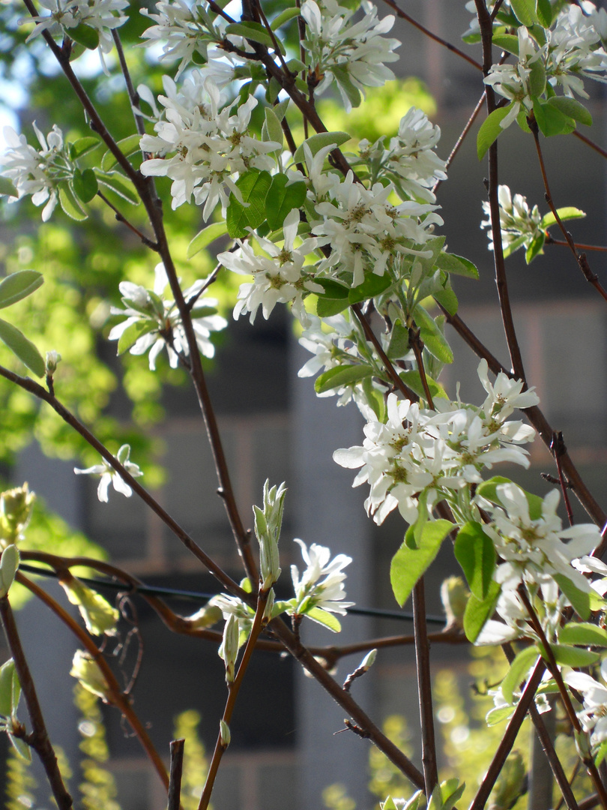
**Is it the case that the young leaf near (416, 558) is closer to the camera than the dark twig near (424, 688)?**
Yes

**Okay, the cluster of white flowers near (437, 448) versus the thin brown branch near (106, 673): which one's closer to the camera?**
The cluster of white flowers

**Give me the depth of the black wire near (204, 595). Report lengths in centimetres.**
69.2 cm

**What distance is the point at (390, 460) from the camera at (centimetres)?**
50.2 cm

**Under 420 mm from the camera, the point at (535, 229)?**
No

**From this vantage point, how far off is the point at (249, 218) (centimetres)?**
55.8 cm

